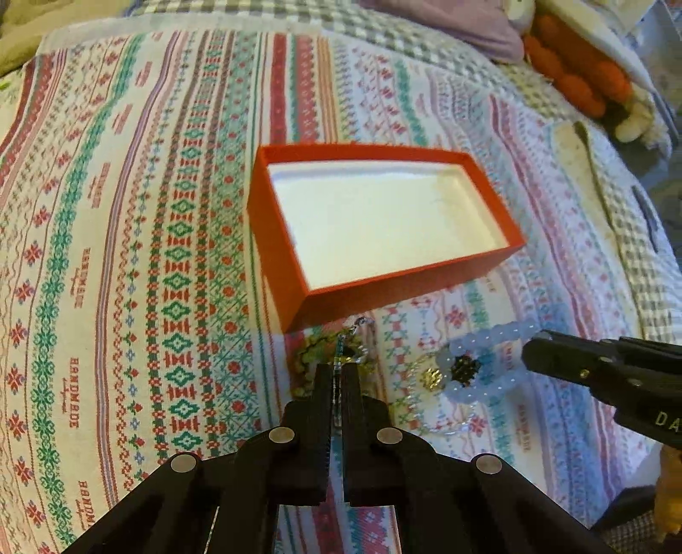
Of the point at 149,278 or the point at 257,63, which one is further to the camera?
the point at 257,63

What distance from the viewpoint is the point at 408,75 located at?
12.38 inches

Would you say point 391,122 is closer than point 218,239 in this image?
No

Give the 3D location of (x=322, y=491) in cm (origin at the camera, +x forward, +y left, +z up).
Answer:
(6.2, 0.4, -5.2)

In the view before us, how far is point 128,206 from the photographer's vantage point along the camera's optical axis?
20.3 cm

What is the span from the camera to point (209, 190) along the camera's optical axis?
8.84 inches

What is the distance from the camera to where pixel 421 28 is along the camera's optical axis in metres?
0.396

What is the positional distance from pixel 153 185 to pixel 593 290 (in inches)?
21.47

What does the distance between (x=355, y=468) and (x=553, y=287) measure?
1.153 ft

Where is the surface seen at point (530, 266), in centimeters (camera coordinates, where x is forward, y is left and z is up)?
(30.2, -22.2, 1.9)

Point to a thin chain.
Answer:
[341,345]

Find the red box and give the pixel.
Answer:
(384,222)

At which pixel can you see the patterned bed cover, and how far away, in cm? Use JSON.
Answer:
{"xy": [128, 256], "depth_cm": 19.0}

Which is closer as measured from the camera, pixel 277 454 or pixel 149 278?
pixel 277 454

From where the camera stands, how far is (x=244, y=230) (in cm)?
22.4

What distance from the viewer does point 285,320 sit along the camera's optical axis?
189mm

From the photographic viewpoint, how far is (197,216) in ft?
0.707

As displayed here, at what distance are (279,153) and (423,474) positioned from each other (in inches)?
7.38

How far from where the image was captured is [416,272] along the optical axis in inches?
7.04

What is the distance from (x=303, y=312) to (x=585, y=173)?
60.0 cm
